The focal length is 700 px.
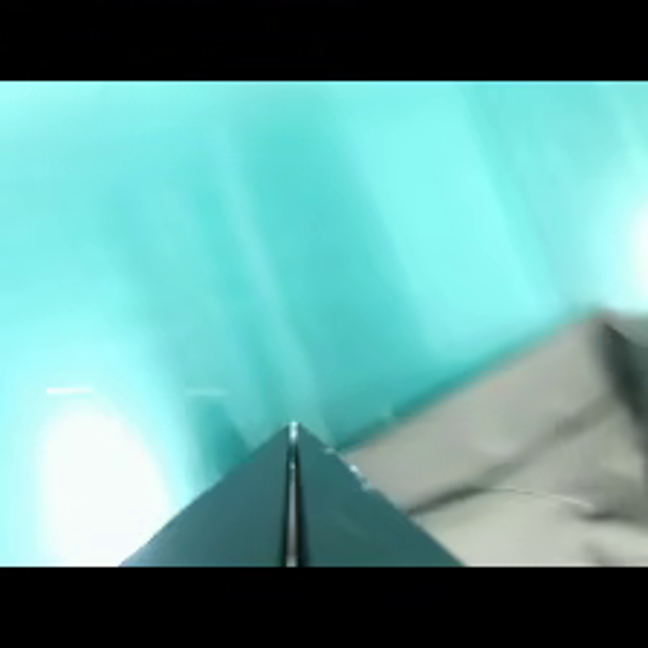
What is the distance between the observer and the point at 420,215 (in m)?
0.416

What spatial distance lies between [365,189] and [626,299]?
0.568 ft

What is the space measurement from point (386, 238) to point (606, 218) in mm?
141

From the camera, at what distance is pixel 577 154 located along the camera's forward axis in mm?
435

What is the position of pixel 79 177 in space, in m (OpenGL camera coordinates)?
(-0.125, 0.089, -0.391)

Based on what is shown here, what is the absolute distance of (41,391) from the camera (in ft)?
1.239

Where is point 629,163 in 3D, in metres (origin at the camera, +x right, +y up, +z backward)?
(0.207, 0.109, -0.439)

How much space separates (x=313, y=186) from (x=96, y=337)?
15.1 centimetres

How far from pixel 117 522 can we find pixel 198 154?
211mm

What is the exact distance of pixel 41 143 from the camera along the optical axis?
0.390 m

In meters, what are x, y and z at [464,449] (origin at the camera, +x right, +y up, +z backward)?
(0.092, -0.065, -0.395)

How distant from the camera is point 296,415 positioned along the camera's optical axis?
1.286ft

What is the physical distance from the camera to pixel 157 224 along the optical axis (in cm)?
39.4

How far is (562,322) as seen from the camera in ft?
1.366

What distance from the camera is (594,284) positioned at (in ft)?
1.387

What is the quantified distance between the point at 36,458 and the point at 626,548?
1.094 feet

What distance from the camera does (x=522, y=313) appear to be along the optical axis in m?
0.414

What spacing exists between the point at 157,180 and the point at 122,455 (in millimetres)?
156
